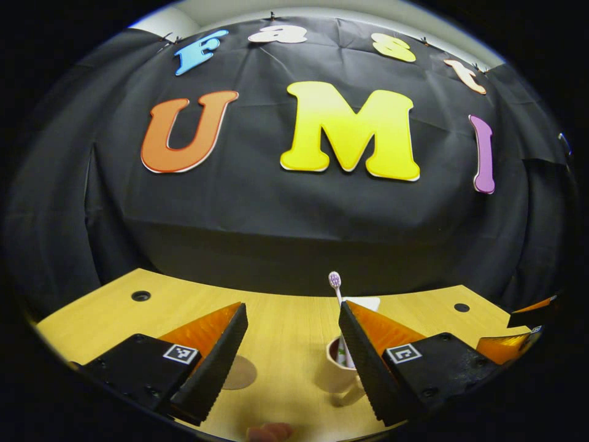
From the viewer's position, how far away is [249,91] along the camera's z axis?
0.441 metres

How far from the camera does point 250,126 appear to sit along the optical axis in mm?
443

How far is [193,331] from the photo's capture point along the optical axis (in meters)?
0.086

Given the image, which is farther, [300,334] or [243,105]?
[243,105]

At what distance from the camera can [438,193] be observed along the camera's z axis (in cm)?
43.7

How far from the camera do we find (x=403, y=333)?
0.080m

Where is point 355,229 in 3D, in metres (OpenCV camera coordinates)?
(0.149, 0.023, 0.457)

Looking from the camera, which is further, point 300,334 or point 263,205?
point 263,205

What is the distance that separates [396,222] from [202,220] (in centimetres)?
50.1

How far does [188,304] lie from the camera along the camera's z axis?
1.223 feet

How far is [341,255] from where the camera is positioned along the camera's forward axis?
47.1 cm

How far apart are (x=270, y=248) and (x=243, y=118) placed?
1.305 ft

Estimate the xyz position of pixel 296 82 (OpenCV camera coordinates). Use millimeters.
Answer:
(1, -447, 419)

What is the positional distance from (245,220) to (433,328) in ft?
1.784

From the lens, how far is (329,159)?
0.439 m

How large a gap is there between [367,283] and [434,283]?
0.268 m

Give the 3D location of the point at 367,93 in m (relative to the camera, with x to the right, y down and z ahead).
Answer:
(0.203, -0.410, 0.407)

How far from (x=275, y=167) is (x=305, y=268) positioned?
0.294 m

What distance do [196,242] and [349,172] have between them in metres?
0.448

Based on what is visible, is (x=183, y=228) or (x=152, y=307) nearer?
(x=152, y=307)

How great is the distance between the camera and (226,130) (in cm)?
44.6
